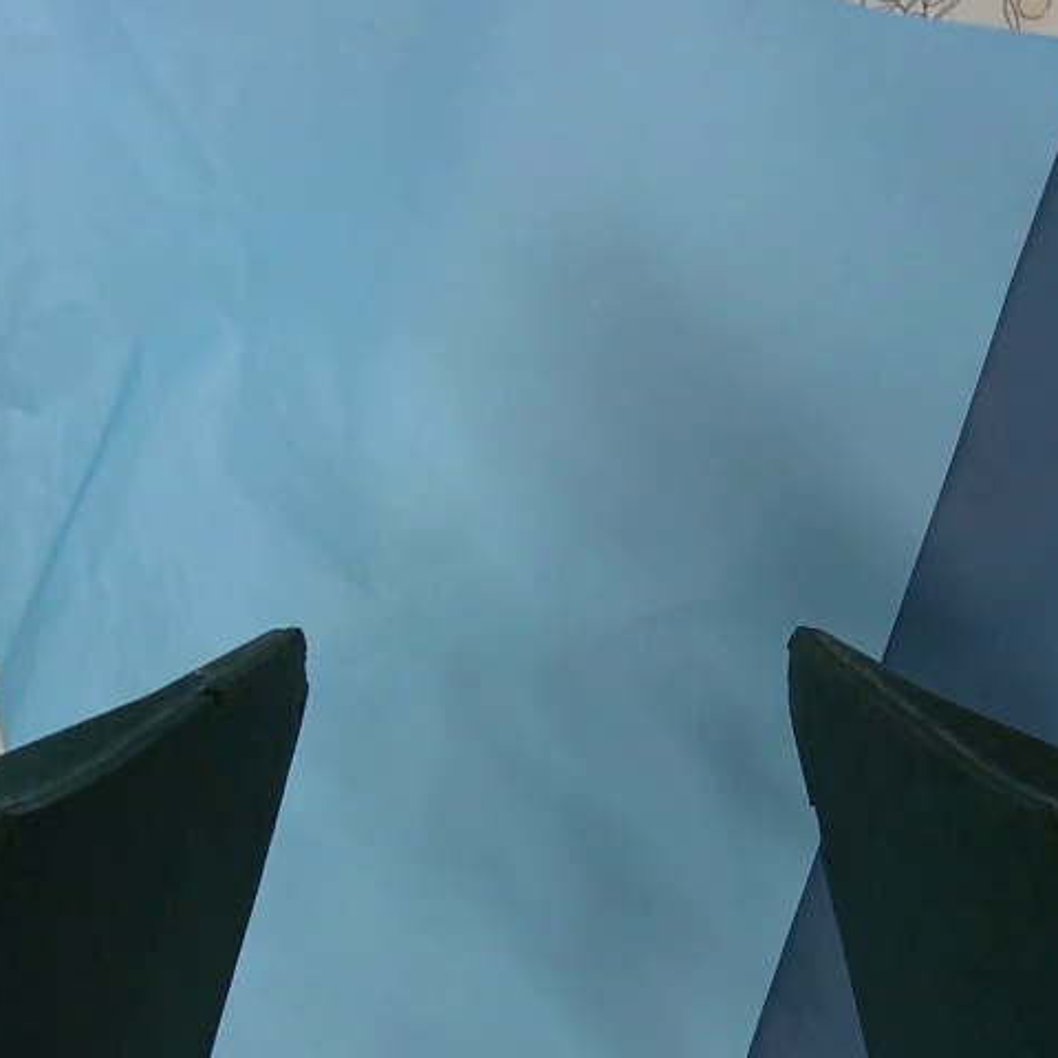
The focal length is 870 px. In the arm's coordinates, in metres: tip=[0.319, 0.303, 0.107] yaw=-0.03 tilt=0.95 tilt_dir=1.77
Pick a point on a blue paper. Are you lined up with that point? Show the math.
Blue paper: at (514, 347)
Spot straight below the gripper: (645, 624)
Error right in the image ≈ -0.031 m
Error up in the image ≈ 0.072 m
Image right, in the arm's axes = (cos(yaw), sin(yaw)) = (cos(-0.03), sin(-0.03)) = (1.000, -0.030)
Image up, in the arm's axes = (-sin(yaw), cos(yaw)) = (0.030, 1.000)
Move = error right × image right + error up × image up = -0.031 × (1.000, -0.030) + 0.072 × (0.030, 1.000) = (-0.029, 0.073) m
Target = tip + move = (0.319, 0.303) + (-0.029, 0.073) = (0.290, 0.376) m
Distance to move = √((-0.029)² + 0.073²) = 0.079 m
Lined up (within 0.02 m)? 0.079 ≥ 0.02, so no
